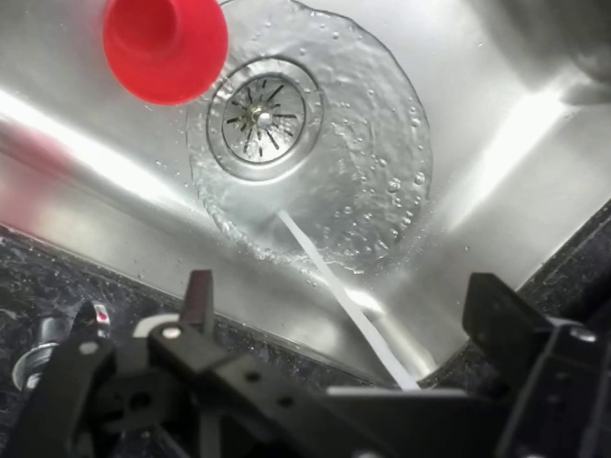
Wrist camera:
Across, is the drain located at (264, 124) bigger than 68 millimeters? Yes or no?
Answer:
Yes
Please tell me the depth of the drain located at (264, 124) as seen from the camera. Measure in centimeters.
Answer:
Around 42.1 centimeters
